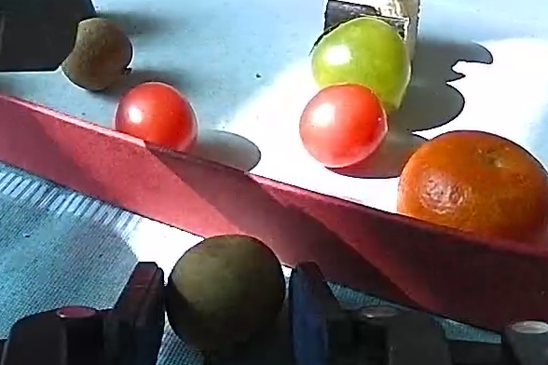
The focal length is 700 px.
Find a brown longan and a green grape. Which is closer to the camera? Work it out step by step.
Brown longan: pixel (96, 53), depth ≈ 24.9 cm
Green grape: pixel (362, 59), depth ≈ 22.6 cm
Depths: 22.6 < 24.9
Closer: green grape
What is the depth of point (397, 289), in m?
0.165
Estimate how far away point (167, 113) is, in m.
0.211
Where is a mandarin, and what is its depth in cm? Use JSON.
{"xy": [474, 187], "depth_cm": 16.5}
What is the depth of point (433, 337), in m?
0.086
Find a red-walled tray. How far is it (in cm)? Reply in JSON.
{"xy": [467, 270], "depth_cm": 15.1}
